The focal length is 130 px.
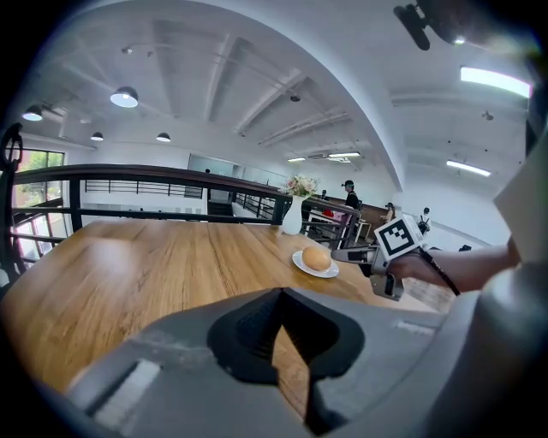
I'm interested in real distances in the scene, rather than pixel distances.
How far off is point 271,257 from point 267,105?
14.290 ft

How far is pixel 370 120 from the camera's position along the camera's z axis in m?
1.135

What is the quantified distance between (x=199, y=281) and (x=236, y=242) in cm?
21.9

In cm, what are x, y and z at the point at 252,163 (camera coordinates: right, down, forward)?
(-114.6, -267.5, 558.9)

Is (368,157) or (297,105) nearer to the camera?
(297,105)

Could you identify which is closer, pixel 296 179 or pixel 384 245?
pixel 384 245

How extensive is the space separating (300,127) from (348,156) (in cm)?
198.2

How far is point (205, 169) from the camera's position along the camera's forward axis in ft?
16.283

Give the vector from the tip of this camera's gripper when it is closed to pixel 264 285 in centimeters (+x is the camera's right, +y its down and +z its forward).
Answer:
(-3.6, 8.5, 15.5)

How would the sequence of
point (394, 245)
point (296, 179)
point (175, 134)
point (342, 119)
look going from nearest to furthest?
point (394, 245) < point (296, 179) < point (342, 119) < point (175, 134)

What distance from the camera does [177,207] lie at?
4.420 meters

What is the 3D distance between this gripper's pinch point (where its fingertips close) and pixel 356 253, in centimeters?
22.7

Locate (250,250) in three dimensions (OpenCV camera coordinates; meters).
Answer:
(-0.086, 0.092, 0.408)

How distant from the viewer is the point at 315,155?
4799 millimetres

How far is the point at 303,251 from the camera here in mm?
385

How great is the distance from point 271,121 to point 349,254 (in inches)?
207.51

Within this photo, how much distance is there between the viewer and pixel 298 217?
650 millimetres

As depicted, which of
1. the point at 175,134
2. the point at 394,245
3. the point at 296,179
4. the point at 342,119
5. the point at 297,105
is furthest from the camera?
the point at 175,134

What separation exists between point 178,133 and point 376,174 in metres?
7.727

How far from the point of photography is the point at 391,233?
0.642 ft

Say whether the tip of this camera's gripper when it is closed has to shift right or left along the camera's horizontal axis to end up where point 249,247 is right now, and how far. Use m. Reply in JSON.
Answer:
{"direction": "left", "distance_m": 0.100}

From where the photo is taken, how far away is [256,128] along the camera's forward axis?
15.370ft

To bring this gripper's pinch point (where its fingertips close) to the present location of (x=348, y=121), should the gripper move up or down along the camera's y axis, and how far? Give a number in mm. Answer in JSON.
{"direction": "up", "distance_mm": 2756}

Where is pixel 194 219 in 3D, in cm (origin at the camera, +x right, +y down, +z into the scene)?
(-43.3, -1.3, 61.4)

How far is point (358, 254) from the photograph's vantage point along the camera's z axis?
0.842ft

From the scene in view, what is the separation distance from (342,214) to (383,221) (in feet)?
10.639

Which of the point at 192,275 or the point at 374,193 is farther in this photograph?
the point at 374,193
